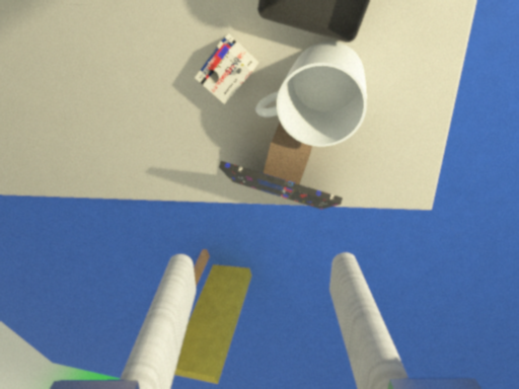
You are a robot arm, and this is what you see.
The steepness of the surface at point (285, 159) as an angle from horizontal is 0 degrees.
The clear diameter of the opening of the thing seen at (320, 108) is 9.1 cm.
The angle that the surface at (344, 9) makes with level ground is 0 degrees.
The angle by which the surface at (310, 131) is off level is 89 degrees.
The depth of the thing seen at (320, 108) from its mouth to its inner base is 8.0 cm.
